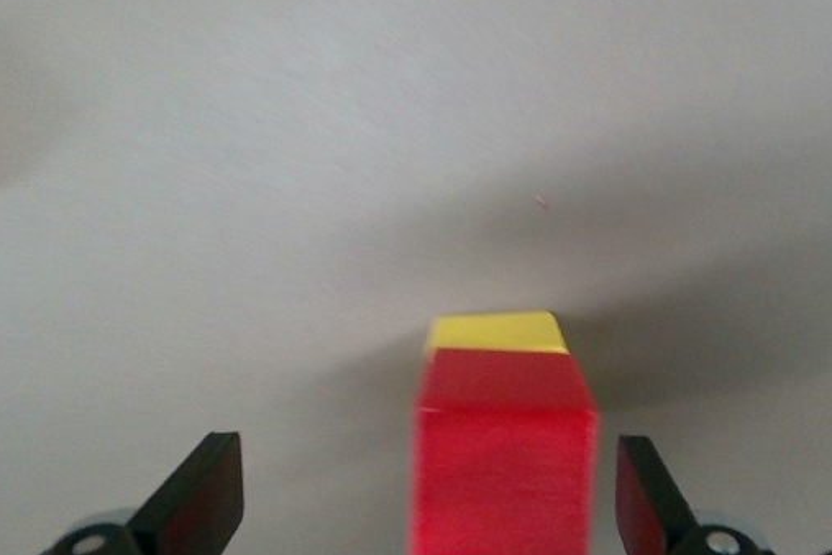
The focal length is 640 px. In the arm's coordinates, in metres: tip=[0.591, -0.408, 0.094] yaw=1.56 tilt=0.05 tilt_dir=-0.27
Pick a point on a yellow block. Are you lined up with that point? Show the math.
Yellow block: pixel (498, 330)
Going straight down, the gripper lands at: (432, 443)
Error right in the picture ≈ 0.020 m
Error up in the picture ≈ 0.003 m
Picture right, in the arm's axes = (cos(yaw), sin(yaw)) = (cos(1.56), sin(1.56)) = (0.011, 1.000)
Picture up, in the arm's axes = (-sin(yaw), cos(yaw)) = (-1.000, 0.011)
Move = error right × picture right + error up × picture up = 0.020 × (0.011, 1.000) + 0.003 × (-1.000, 0.011) = (-0.003, 0.020) m
Goal = tip + move = (0.591, -0.408) + (-0.003, 0.020) = (0.588, -0.388) m
Length of the move = √((-0.003)² + 0.020²) = 0.02022 m
Lined up (within 0.02 m)? 0.02022 ≥ 0.02, so no
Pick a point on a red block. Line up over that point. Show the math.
Red block: pixel (502, 473)
Going straight down, the gripper lands at: (432, 443)
Error right in the picture ≈ 0.019 m
Error up in the picture ≈ -0.009 m
Picture right, in the arm's axes = (cos(yaw), sin(yaw)) = (cos(1.56), sin(1.56)) = (0.011, 1.000)
Picture up, in the arm's axes = (-sin(yaw), cos(yaw)) = (-1.000, 0.011)
Move = error right × picture right + error up × picture up = 0.019 × (0.011, 1.000) + (-0.009) × (-1.000, 0.011) = (0.009, 0.019) m
Goal = tip + move = (0.591, -0.408) + (0.009, 0.019) = (0.600, -0.389) m
Length of the move = √(0.009² + 0.019²) = 0.021 m
Lined up already (within 0.02 m)? 0.021 ≥ 0.02, so no
